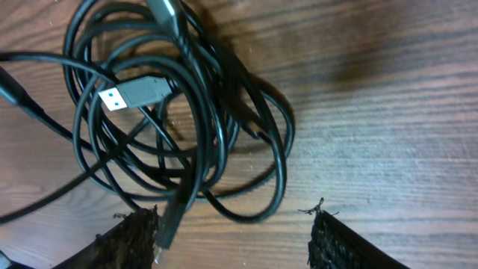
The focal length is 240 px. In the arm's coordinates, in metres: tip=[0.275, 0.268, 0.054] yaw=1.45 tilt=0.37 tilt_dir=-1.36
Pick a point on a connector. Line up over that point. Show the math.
Connector: pixel (143, 90)
Where the gripper would land: (273, 140)
Error right in the picture ≈ -0.066 m
Error up in the picture ≈ 0.031 m
Picture right, in the arm's axes = (cos(yaw), sin(yaw)) = (cos(1.45), sin(1.45)) = (0.121, 0.993)
Picture up, in the arm's axes = (-sin(yaw), cos(yaw)) = (-0.993, 0.121)
Move = error right × picture right + error up × picture up = -0.066 × (0.121, 0.993) + 0.031 × (-0.993, 0.121) = (-0.039, -0.062) m
New position = tip + move = (0.275, 0.268) + (-0.039, -0.062) = (0.236, 0.206) m
Distance to move = √((-0.039)² + (-0.062)²) = 0.073 m
Lined up before moving (within 0.02 m)? 0.073 ≥ 0.02, so no
